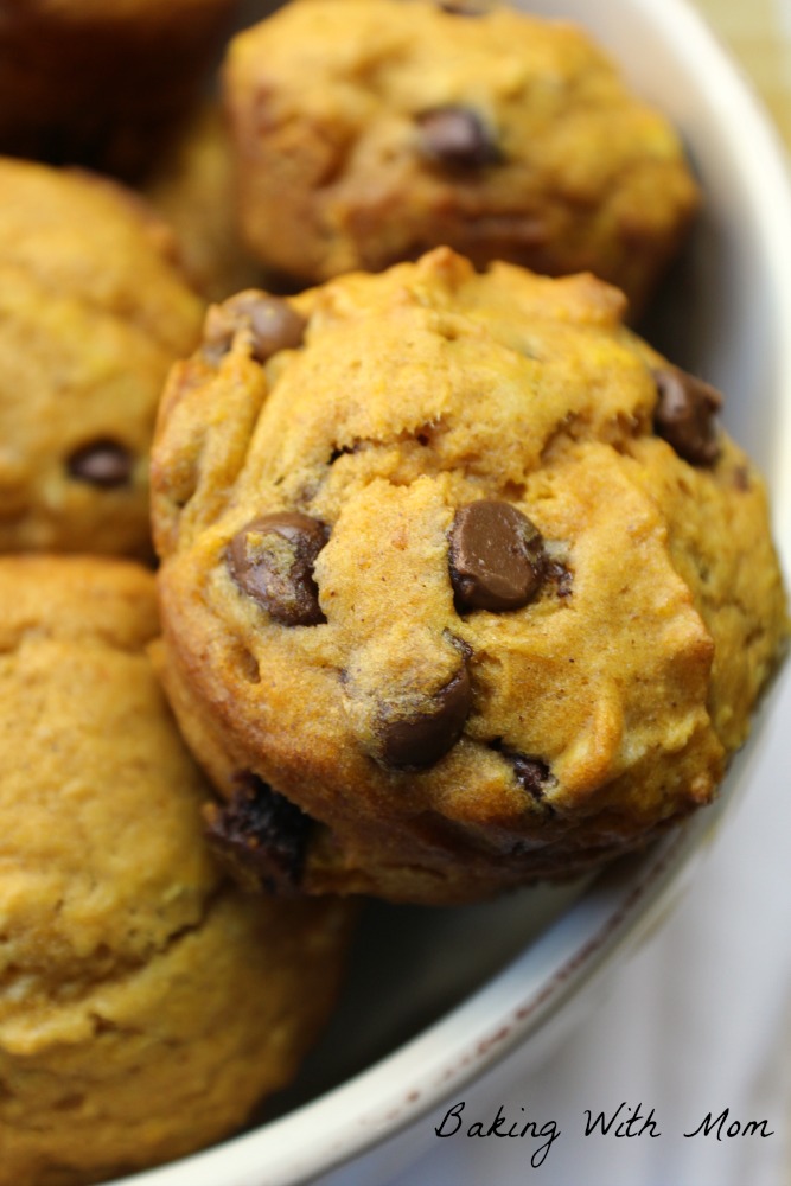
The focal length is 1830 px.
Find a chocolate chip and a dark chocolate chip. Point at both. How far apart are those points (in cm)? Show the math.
Chocolate chip: at (260, 834), depth ≈ 15.3 cm
Dark chocolate chip: at (280, 565), depth ≈ 14.4 cm
Difference across the image ≈ 2.2 cm
Depth difference = 15.3 - 14.4 = 0.9 cm
Distance = √(difference across the image² + depth difference²) = √(2.2² + 0.9²) = 2.4 cm
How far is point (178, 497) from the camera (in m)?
0.15
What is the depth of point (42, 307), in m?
0.18
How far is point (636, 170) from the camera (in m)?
0.19
